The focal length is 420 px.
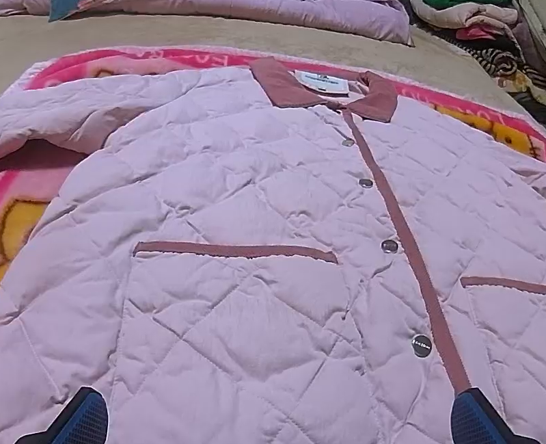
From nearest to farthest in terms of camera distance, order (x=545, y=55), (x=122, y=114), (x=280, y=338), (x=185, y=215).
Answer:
(x=280, y=338)
(x=185, y=215)
(x=122, y=114)
(x=545, y=55)

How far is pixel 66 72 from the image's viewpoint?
0.624 m

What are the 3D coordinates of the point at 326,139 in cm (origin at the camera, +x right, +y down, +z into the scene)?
(5.2, -8.1, 40.5)

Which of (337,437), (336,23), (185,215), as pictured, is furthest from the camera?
(336,23)

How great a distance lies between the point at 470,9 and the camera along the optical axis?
1507mm

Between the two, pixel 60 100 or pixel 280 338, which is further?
pixel 60 100

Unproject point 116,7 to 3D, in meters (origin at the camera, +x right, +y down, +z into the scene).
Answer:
(-0.514, -0.732, 1.206)

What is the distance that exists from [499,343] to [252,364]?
0.143 meters

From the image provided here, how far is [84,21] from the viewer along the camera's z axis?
113.2 cm

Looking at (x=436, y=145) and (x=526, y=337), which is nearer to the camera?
(x=526, y=337)

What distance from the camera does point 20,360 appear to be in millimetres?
177

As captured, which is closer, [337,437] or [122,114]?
[337,437]

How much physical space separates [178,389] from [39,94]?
1.514 feet

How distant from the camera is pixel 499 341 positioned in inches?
8.35

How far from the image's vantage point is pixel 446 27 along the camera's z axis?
1.653 metres

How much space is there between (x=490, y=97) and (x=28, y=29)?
1378mm

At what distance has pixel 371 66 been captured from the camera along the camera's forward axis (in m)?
0.985

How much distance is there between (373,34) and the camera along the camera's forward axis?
4.254 ft

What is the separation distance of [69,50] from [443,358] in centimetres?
99.4

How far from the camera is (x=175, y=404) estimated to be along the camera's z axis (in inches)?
6.88

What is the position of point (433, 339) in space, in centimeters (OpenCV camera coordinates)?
(8.9, 6.3, 21.3)

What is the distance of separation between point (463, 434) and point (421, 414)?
0.324 feet

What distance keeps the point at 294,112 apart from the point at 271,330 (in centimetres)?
30.3
